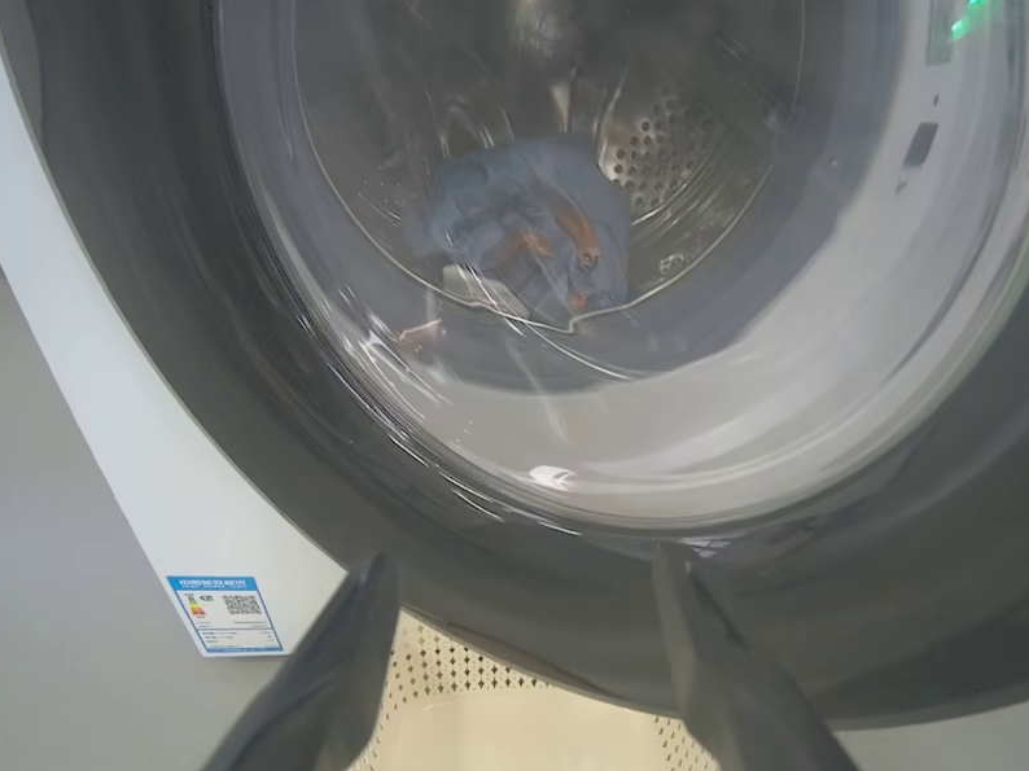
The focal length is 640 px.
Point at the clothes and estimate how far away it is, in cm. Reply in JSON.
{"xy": [529, 237], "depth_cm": 42.6}
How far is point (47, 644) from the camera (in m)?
0.532
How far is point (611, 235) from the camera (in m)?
0.433
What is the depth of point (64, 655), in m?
0.526
